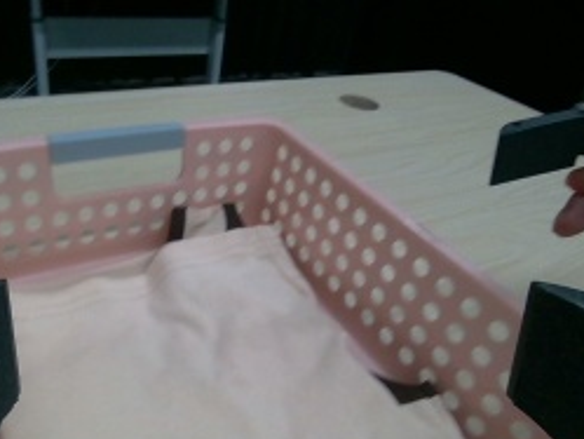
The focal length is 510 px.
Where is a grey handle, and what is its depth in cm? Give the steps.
Position in the image: (116, 144)
Opposite edges: (50, 150), (183, 135)
Size in the image = sqrt((183 - 50)^2 + (150 - 135)^2) = 134 px
Real size ≈ 7.7 cm
Depth = focal length * real size / size in the image = 510 * 7.7 / 134 = 29.3 cm
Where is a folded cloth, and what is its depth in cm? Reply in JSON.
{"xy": [212, 381], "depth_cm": 25.1}
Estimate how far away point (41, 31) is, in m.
1.884
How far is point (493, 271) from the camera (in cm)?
37.4
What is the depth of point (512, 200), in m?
0.466
